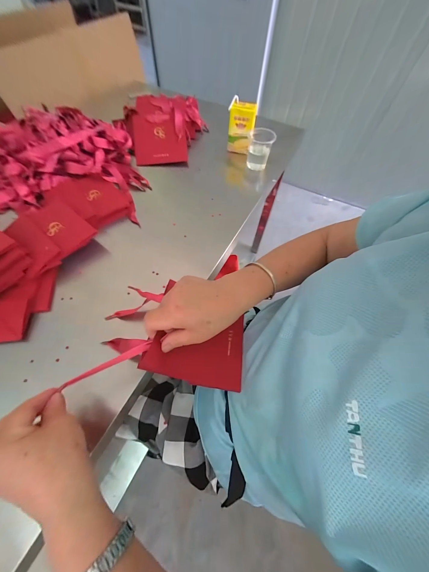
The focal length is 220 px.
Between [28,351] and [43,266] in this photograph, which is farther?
[43,266]

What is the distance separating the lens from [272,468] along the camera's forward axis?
0.771 feet

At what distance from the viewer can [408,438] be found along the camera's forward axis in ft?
0.445

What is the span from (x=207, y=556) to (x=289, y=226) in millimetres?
1734

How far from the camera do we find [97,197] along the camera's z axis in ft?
1.616

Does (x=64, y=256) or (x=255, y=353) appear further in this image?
(x=64, y=256)

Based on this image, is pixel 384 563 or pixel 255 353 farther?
pixel 255 353

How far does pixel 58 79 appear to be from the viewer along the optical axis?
0.843m

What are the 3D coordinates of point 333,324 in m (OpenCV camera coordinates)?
(0.110, 0.036, 0.203)

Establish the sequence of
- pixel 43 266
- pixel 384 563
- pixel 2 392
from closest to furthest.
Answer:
1. pixel 384 563
2. pixel 2 392
3. pixel 43 266

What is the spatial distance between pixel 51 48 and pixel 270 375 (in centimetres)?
120.8

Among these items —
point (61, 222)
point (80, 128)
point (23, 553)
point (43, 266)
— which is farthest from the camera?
point (80, 128)

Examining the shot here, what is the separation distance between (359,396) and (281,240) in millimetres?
1537

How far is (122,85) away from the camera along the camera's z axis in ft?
2.912

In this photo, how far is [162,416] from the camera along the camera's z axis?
1.402ft

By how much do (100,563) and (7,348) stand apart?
326mm

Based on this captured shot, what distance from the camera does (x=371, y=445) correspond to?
0.143m

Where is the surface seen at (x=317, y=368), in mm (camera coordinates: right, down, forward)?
(91, 72, 192)

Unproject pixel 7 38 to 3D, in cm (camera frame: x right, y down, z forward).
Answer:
(-67.0, -79.8, 70.8)

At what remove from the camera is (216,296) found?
26.5 cm

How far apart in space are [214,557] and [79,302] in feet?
3.436

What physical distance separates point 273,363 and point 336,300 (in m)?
0.098

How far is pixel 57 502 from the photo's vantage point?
0.174 metres
